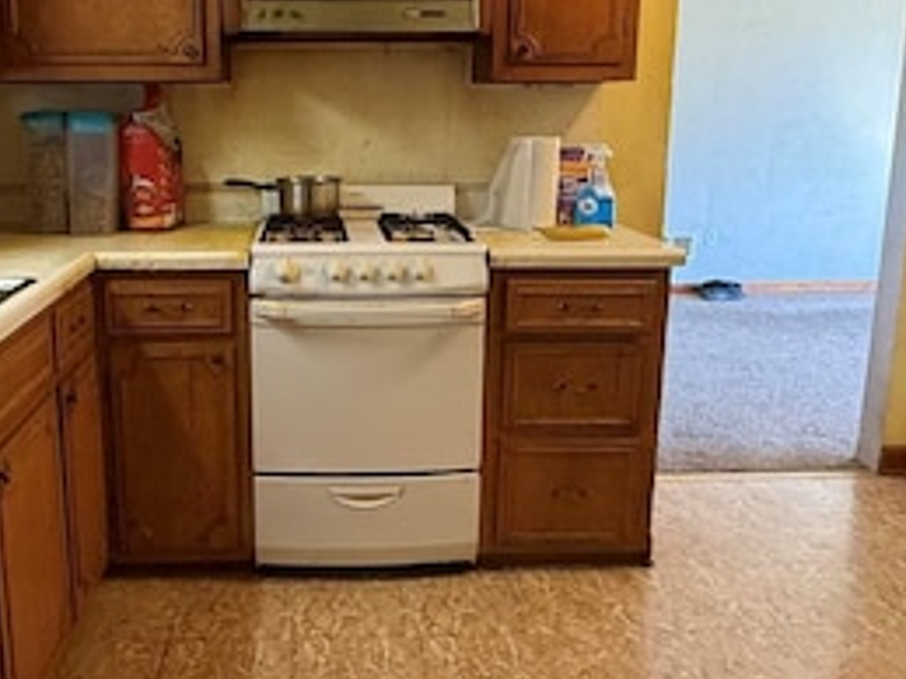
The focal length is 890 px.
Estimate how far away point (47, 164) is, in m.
2.562
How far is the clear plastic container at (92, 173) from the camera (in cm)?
254.7
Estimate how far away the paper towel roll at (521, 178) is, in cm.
265.8
